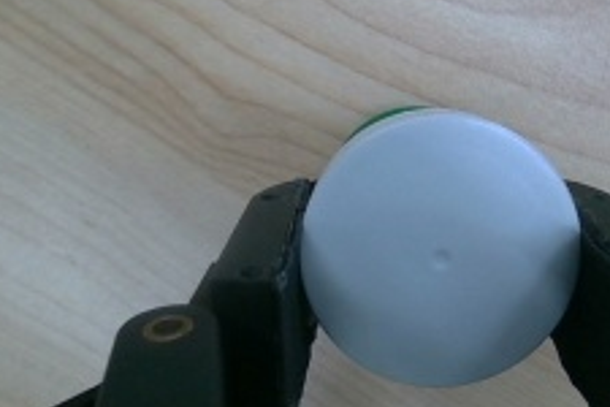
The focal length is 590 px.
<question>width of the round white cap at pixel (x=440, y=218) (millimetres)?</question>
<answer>39 millimetres wide.</answer>
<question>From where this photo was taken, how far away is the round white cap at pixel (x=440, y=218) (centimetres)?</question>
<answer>It's about 8.1 centimetres away.</answer>
